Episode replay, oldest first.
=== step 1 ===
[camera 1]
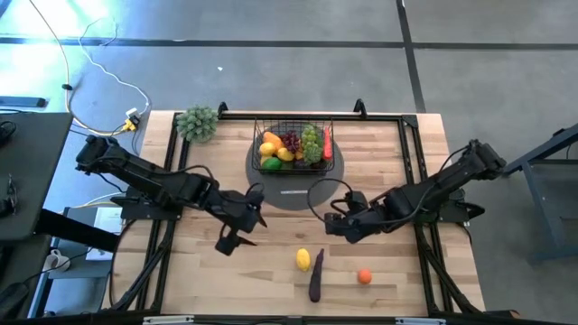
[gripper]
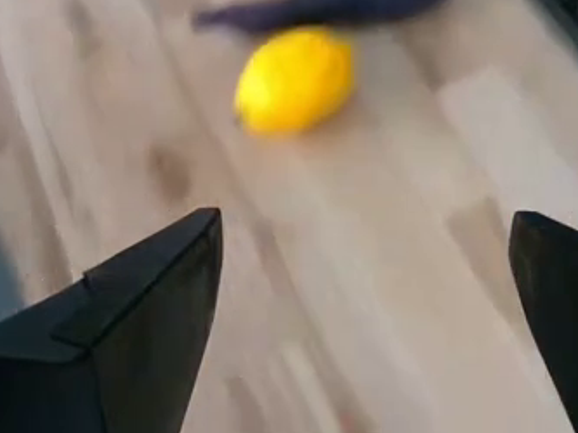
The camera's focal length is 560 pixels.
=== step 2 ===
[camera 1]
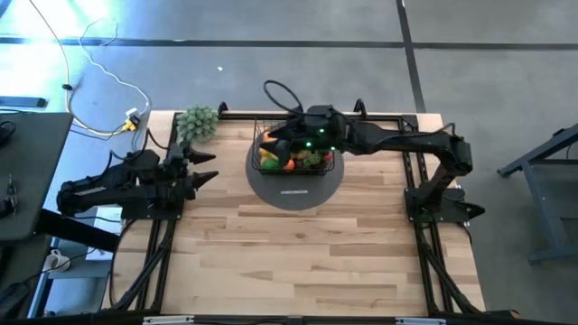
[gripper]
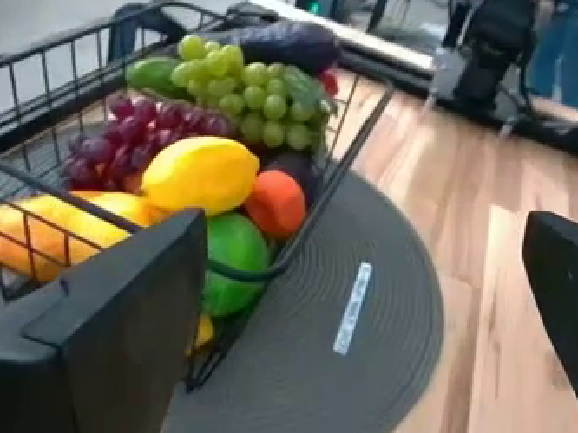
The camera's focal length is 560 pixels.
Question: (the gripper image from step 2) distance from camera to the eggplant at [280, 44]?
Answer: 0.440 m

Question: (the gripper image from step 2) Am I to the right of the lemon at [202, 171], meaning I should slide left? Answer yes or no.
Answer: yes

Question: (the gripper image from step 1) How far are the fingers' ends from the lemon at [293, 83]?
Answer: 0.185 m

